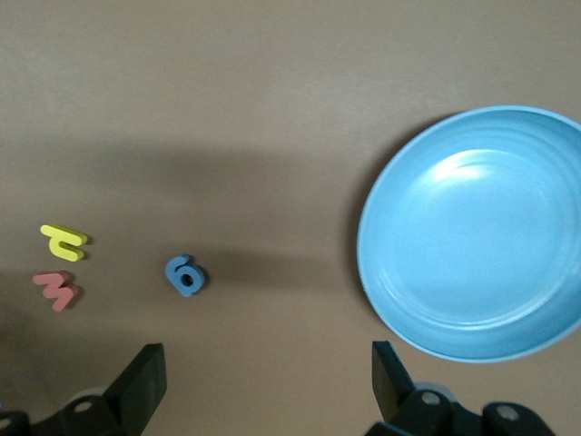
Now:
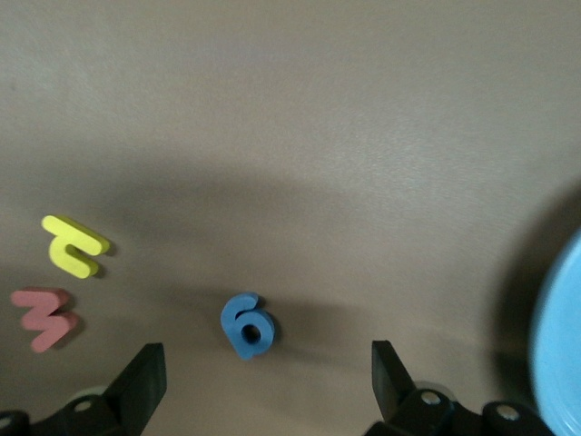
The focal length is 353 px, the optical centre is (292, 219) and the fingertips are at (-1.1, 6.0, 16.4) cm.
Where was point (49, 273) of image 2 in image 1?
[53, 261]
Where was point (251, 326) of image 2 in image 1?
[186, 275]
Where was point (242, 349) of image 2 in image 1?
[183, 290]
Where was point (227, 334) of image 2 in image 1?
[171, 282]
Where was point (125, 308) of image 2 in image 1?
[106, 276]
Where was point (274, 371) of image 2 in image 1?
[208, 301]
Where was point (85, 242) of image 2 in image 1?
[71, 238]
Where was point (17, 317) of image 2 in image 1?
[39, 291]
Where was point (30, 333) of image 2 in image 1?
[50, 300]
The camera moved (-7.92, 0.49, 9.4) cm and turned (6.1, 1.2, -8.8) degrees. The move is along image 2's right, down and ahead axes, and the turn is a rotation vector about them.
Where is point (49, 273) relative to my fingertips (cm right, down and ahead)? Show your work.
Same point in image 1: (53, 261)
Lens distortion: small, but the parallax is too slight for a reliable depth
Depth by eye ≈ 19.2 cm
Right of the camera ≈ -13.4 cm
Down from the camera ≈ 3.0 cm
From the fingertips = (right, down, depth) - fingertips = (-13.4, 3.0, 19.2) - (-1.1, 6.0, 16.4) = (-12.3, -3.0, 2.8) cm
Would closing now pinch that exact spot? no
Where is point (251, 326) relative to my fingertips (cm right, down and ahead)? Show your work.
Same point in image 1: (186, 275)
Lens distortion: small
Without the rotation = (186, 275) rotated by (-6.1, -1.2, 8.8) degrees = (165, 297)
Disparity in x = 165 - 251 = -86 px
Pixels from centre = 165 - 292 = -127 px
Depth = (focal length * move right - pixels from centre * move ahead) / disparity = (353 * (-7.92) - (-127) * 9.4) / (-86) = (-2795.76 - (-1193.8)) / (-86) = -1601.96 / (-86) = 18.6 cm
Right of the camera = (x - centre x) * depth / focal length = (251 - 292) * 18.6 / 353 = -2.2 cm
Down from the camera = (y - centre y) * depth / focal length = (326 - 219) * 18.6 / 353 = 5.6 cm
From the fingertips = (right, down, depth) - fingertips = (-2.2, 5.6, 18.6) - (-1.1, 6.0, 16.4) = (-1.1, -0.4, 2.2) cm
Would closing now pinch that exact spot? no
